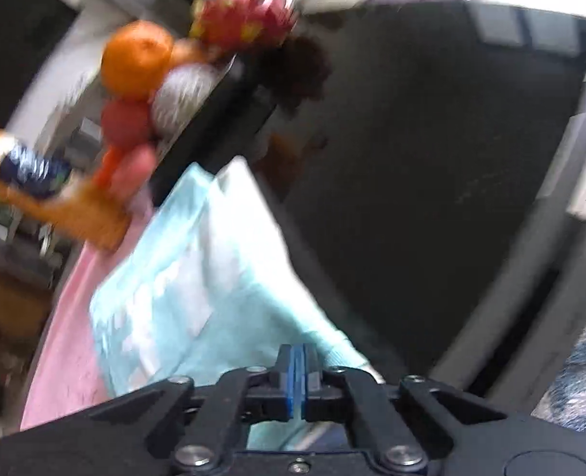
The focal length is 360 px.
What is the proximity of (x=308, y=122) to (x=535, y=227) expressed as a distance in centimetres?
25.2

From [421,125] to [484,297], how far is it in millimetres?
149

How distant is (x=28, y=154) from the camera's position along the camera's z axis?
39.3cm

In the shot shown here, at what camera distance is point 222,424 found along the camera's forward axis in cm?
6.4

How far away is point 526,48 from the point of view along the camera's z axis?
225mm

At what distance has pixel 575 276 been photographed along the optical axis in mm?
137

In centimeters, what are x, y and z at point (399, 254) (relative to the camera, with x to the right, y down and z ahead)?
(6.4, 1.0, 21.0)

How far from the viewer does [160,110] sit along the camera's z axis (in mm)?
418

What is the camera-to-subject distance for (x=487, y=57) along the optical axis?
0.249 metres

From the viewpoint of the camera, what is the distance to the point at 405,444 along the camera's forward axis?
5.5 centimetres

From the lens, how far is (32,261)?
1.916 metres

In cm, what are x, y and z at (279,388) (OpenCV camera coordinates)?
(-0.4, 4.1, 9.3)

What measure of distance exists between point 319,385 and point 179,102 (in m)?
0.414

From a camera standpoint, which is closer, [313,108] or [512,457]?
[512,457]

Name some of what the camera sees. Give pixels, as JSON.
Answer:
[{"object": "shirt", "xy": [197, 282]}]

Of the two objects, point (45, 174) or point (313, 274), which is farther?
point (45, 174)

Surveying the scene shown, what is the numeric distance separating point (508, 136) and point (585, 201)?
73mm

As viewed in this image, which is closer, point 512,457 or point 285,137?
point 512,457
